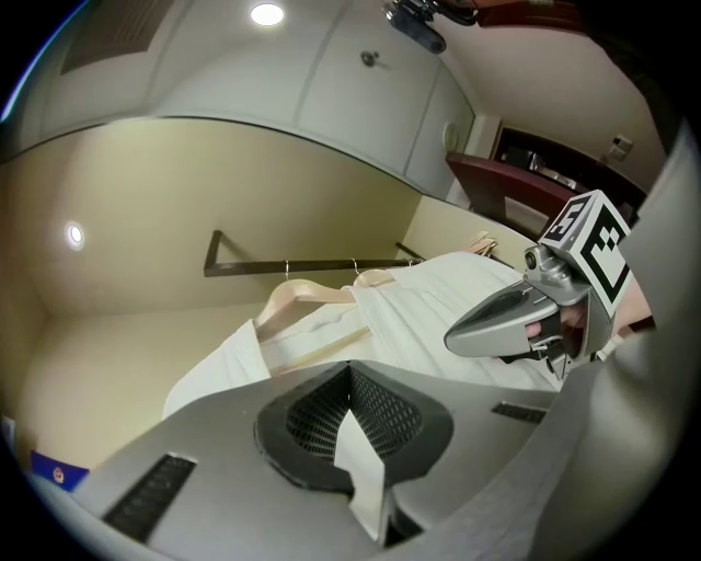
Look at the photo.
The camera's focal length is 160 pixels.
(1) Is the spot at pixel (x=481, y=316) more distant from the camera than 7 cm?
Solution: yes
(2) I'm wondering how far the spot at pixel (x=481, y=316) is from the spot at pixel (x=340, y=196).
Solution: approximately 52.6 cm
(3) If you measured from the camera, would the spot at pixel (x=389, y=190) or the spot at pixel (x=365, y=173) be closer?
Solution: the spot at pixel (x=365, y=173)
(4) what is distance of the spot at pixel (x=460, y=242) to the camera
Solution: approximately 62.0 cm
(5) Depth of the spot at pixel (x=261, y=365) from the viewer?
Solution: approximately 16.2 cm
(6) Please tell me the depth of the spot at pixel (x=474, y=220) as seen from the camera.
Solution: approximately 55.7 cm
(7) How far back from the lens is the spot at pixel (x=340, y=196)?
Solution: approximately 52.9 cm
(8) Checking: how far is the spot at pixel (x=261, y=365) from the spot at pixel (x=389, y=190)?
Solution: approximately 69.9 cm
